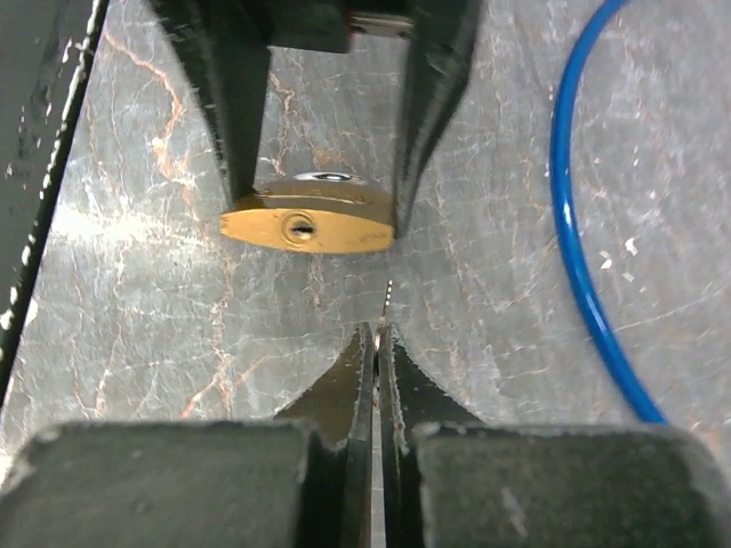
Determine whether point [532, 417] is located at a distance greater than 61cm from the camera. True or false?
false
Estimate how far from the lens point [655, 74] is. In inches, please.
14.6in
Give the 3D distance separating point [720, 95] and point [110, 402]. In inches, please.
18.8in
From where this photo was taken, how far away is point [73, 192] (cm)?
26.7cm
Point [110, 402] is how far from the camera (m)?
0.247m
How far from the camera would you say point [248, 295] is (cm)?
27.2cm
